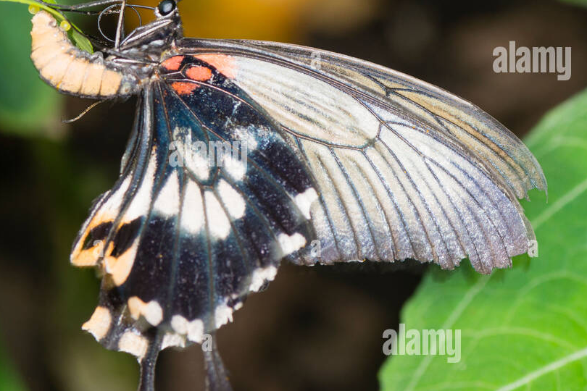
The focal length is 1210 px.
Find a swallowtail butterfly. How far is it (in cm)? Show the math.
Pixel: (267, 178)
Edge pixels: (93, 204), (541, 174)
Span in the image = √((541 - 93)² + (204 - 174)²) = 449 px
Actual span ≈ 8.6 cm
Distance from the camera = focal length × actual span / span in the image = 1210 × 8.6 / 449 = 23.2 cm
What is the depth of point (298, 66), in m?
0.234
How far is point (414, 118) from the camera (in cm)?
22.8
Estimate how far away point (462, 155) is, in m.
0.223
